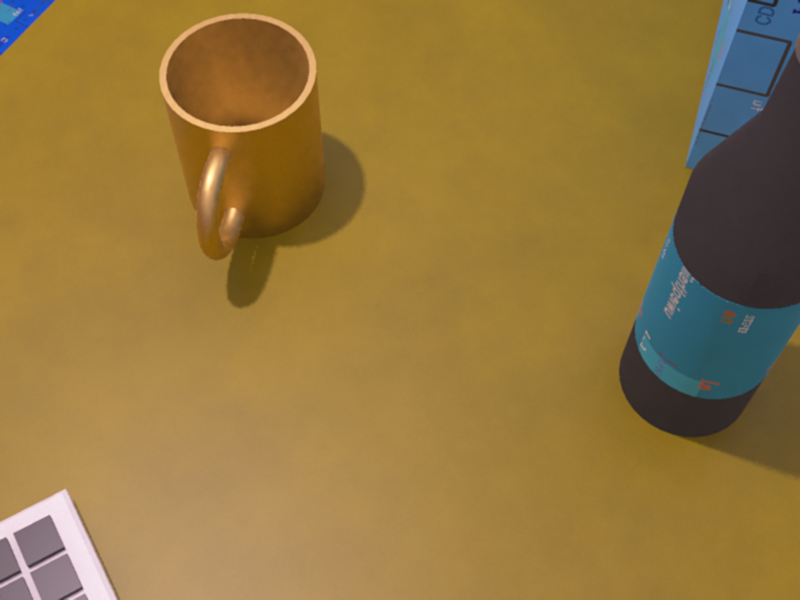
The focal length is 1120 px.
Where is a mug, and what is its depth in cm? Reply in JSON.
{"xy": [251, 159], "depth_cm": 50.0}
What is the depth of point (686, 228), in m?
0.402
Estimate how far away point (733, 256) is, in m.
0.385
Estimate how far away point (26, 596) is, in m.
0.447
